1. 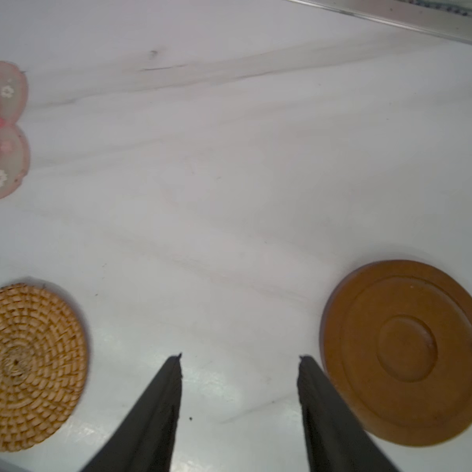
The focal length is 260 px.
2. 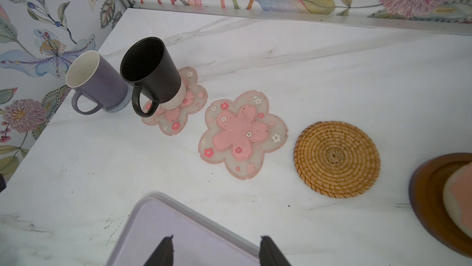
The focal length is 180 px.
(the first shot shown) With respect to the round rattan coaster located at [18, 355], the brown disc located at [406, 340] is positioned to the right in the frame.
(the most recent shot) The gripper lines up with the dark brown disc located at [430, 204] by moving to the right.
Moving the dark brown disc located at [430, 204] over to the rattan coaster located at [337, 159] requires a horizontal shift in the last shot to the left.
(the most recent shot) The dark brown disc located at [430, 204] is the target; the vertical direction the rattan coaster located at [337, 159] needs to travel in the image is down.
